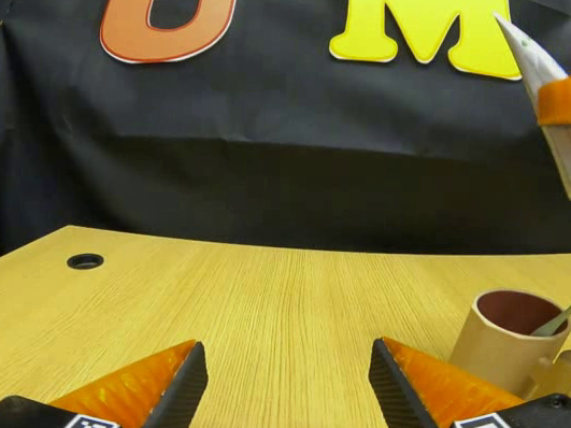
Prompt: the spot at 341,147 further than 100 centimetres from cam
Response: No

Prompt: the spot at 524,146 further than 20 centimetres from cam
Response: Yes

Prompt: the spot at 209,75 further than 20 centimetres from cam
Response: Yes

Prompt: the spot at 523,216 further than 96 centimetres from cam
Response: No

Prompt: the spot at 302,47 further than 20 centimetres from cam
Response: Yes

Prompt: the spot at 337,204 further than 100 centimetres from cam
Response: No

